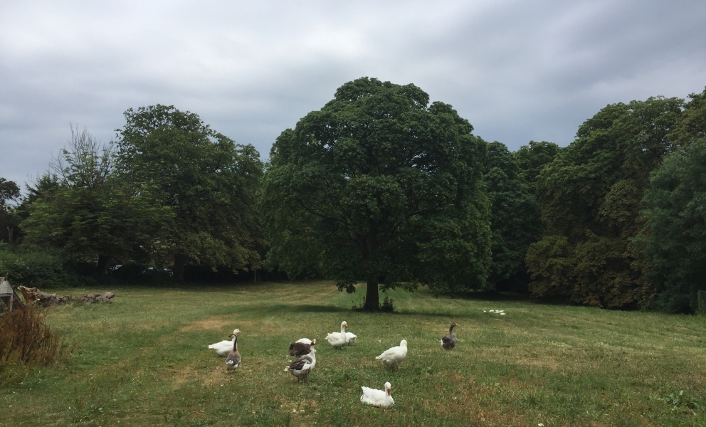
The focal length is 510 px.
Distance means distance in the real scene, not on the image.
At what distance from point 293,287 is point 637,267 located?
32221 millimetres

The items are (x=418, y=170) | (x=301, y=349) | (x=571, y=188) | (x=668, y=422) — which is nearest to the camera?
(x=668, y=422)

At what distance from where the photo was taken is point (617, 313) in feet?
98.7

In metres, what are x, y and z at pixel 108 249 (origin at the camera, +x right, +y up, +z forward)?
(-19.37, -2.85, 40.56)

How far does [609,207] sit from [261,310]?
2567cm

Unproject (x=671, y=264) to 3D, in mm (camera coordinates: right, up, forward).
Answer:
(18783, -3001, 30188)

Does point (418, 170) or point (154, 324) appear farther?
point (418, 170)

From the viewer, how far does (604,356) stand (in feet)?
44.2

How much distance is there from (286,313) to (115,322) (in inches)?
310

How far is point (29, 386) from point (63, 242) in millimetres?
34994

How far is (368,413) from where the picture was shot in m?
7.73

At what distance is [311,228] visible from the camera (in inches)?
1112

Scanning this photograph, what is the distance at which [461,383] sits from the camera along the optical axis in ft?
32.1

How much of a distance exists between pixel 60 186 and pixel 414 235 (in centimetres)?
3418

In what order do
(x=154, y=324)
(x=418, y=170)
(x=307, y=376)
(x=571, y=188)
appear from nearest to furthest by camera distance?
(x=307, y=376) < (x=154, y=324) < (x=418, y=170) < (x=571, y=188)

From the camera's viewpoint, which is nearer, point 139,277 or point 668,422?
point 668,422

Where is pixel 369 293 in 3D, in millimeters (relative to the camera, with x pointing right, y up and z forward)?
(842, -4211, 26922)

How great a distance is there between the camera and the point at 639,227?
35.3 meters

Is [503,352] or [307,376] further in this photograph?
[503,352]

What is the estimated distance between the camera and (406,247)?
25594mm

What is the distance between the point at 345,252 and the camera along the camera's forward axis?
25719 mm

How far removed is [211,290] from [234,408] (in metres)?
40.3

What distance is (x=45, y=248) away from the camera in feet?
130
